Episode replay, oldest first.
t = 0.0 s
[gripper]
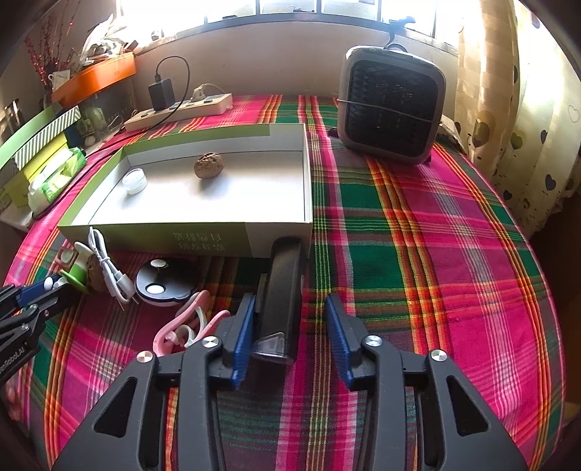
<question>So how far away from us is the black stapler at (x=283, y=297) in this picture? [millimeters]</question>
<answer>102 millimetres</answer>
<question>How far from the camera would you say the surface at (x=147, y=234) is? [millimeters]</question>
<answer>131 millimetres</answer>
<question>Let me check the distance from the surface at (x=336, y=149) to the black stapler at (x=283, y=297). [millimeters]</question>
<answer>206 millimetres</answer>
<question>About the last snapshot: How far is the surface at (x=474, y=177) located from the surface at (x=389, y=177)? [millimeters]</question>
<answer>171 millimetres</answer>
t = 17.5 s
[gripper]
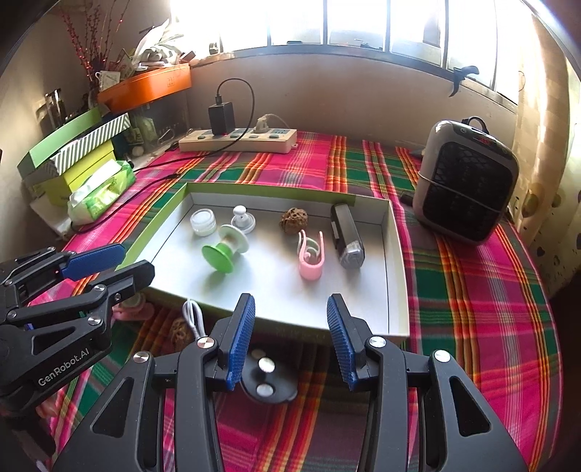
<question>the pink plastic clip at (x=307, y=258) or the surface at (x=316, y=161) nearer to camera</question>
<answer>The pink plastic clip at (x=307, y=258)</answer>
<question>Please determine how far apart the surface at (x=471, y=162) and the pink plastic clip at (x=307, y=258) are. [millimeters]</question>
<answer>193 millimetres</answer>
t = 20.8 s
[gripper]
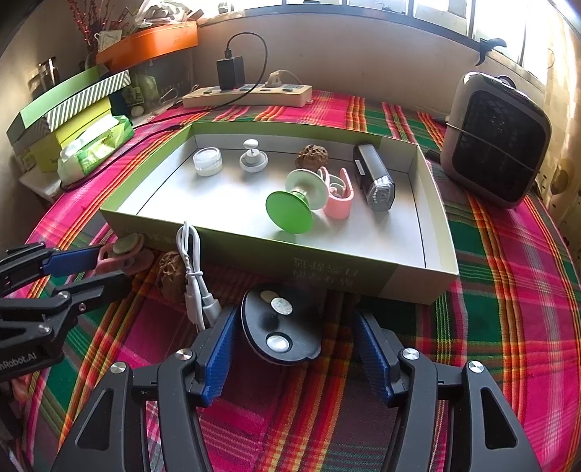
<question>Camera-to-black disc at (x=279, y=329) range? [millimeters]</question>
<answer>98 millimetres</answer>
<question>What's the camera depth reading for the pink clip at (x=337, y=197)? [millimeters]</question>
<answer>157 millimetres</answer>
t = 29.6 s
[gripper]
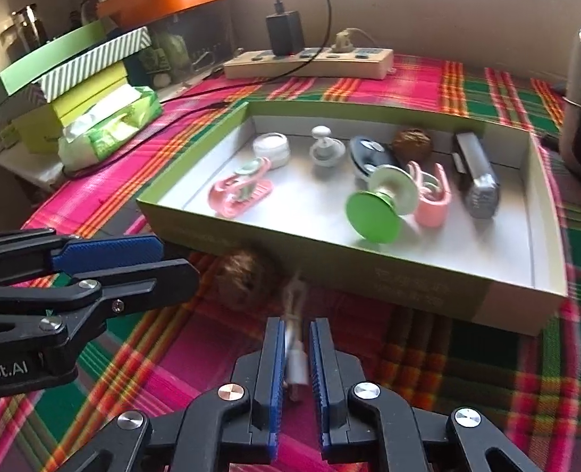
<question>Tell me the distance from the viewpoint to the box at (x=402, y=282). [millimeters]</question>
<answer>135 millimetres</answer>
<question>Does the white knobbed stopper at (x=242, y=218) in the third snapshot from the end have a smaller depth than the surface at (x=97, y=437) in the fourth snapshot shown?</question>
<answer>No</answer>
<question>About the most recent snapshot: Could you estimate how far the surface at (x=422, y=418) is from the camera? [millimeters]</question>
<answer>68 millimetres</answer>
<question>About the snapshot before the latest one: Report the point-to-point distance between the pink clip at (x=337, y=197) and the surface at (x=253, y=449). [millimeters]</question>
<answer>158 millimetres</answer>
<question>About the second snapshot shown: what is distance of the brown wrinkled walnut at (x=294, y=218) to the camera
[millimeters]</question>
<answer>212 millimetres</answer>
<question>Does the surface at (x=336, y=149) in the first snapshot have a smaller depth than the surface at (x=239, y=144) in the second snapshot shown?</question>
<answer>Yes</answer>
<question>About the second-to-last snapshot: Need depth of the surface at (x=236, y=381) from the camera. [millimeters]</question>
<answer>99 millimetres</answer>
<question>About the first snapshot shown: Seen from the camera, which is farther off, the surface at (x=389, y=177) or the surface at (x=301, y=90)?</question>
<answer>The surface at (x=301, y=90)</answer>
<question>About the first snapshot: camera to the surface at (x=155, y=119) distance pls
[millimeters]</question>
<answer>350 millimetres</answer>
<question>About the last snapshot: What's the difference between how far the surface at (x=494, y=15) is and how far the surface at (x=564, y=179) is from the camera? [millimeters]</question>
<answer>151 millimetres</answer>
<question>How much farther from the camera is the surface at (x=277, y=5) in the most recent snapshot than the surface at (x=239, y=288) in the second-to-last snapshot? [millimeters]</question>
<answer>260 millimetres</answer>
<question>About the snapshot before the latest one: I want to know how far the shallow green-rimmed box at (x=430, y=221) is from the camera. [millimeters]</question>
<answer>145 millimetres</answer>
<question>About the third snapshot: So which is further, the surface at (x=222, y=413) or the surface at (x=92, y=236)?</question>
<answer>The surface at (x=92, y=236)</answer>
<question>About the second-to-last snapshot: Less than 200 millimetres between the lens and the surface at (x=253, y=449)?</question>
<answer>Yes</answer>
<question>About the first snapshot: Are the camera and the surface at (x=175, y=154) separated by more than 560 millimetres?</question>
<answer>No</answer>
